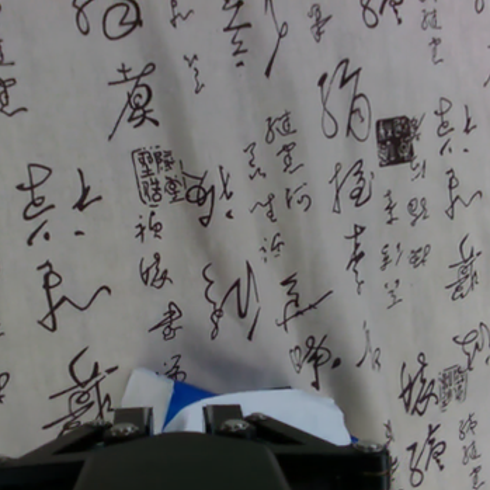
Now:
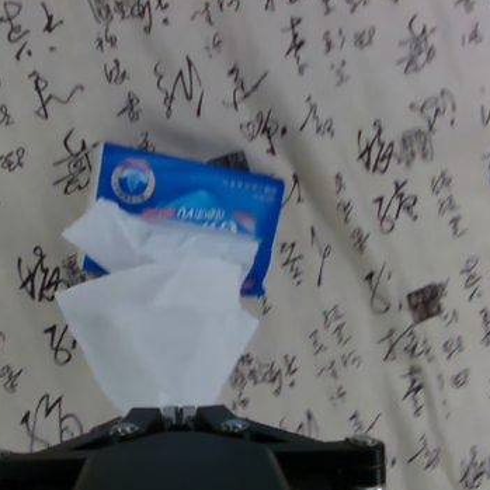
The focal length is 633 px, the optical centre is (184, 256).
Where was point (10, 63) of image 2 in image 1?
[18, 249]
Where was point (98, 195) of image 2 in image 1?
hidden
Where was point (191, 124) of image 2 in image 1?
[238, 348]
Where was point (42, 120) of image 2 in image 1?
[47, 332]
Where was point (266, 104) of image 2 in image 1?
[322, 328]
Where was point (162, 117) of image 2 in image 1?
[205, 337]
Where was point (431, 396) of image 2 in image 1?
out of view
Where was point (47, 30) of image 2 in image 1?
[77, 206]
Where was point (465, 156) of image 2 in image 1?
out of view
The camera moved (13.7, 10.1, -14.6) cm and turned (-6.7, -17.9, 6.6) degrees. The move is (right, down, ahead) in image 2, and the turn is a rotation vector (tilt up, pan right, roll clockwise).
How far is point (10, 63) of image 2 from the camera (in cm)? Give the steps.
Same point in image 1: (18, 249)
Lens distortion: small
Corrected for the turn = (18, 249) rotated by (6.7, 17.9, -6.6) degrees = (215, 183)
Disparity in x = 215 - 10 = 205 px
Pixels from centre = 215 - 184 = 31 px
Depth = (focal length · move right - pixels from centre · move ahead) / disparity = (633 · 13.7 - 31 · (-14.6)) / 205 = (8672.1 - (-452.6)) / 205 = 9124.7 / 205 = 44.5 cm
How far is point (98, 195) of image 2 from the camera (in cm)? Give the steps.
Same point in image 1: hidden, so can't triangulate
Depth by eye ≈ 42.9 cm
